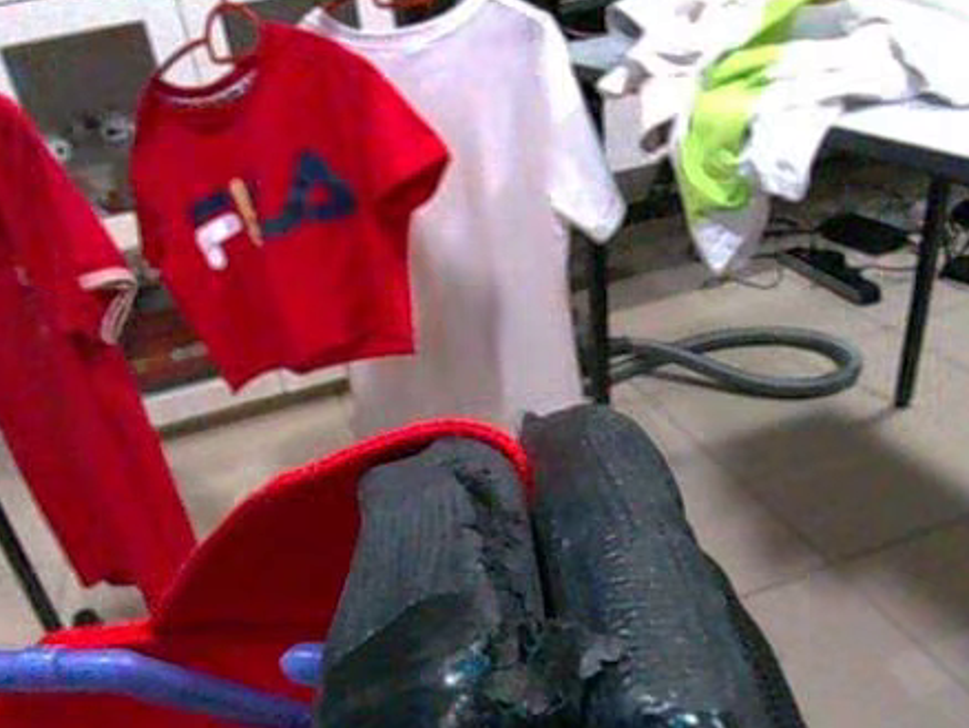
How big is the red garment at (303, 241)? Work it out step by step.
Actual size ≈ 34.7 cm
Edge pixels: (261, 31), (329, 364)
Apparent size = √((329 - 261)² + (364 - 31)²) = 340 px
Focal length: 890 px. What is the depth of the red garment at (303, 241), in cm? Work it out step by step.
Depth = focal length × actual size / apparent size = 890 × 34.7 / 340 = 90.8 cm
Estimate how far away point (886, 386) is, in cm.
140.0
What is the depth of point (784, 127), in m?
0.645
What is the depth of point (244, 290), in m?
0.998
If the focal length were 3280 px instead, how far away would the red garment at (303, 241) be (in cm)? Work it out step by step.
Depth = focal length × actual size / apparent size = 3280 × 34.7 / 340 = 334.8 cm
